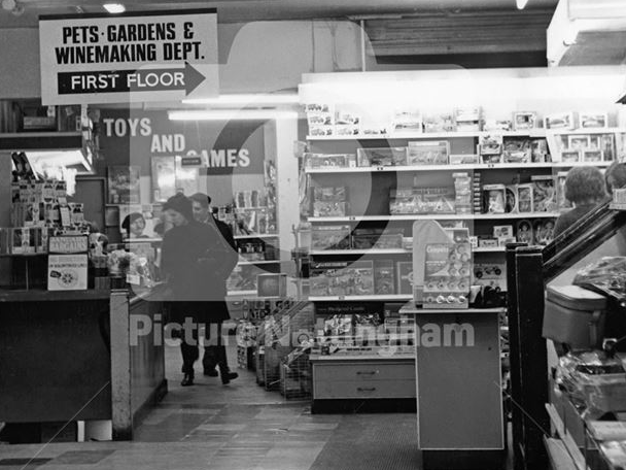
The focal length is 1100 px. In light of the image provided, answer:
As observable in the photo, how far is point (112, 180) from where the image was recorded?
15.2m

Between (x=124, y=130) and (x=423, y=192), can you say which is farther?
(x=124, y=130)

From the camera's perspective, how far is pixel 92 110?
1145cm

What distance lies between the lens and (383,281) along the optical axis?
9.91m

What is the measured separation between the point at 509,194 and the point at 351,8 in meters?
2.26

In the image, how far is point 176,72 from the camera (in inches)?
291

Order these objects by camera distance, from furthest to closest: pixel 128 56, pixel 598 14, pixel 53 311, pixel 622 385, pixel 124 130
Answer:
pixel 124 130
pixel 53 311
pixel 128 56
pixel 598 14
pixel 622 385

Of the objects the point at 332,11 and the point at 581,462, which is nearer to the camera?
the point at 581,462

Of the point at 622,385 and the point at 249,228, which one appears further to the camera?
the point at 249,228

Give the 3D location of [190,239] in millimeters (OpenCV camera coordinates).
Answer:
(-1253, 47, 11289)

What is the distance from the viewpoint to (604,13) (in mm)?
4408

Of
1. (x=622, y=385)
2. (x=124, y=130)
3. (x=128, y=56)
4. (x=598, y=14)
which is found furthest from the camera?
(x=124, y=130)

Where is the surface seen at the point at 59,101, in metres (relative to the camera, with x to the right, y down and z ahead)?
(-1.72, -0.90, 7.40)

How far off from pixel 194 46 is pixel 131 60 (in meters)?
0.43

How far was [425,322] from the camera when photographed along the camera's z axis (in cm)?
705

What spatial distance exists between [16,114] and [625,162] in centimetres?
668

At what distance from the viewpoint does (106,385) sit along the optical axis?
9734 millimetres

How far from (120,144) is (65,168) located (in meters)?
2.67

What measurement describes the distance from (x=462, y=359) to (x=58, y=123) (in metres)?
5.39

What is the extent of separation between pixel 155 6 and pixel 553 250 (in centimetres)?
456

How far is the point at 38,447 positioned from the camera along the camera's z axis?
853cm

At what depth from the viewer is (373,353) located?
31.3 feet

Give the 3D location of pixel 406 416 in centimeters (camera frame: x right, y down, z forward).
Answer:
(78, 152, 928)
